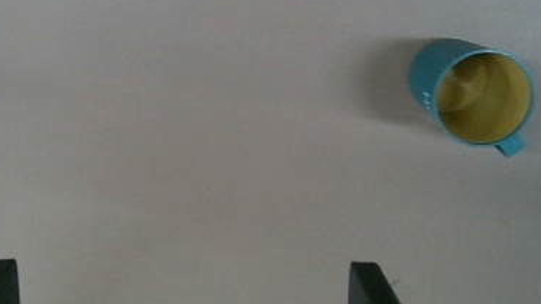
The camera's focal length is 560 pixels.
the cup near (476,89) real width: 11cm
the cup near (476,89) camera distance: 53cm
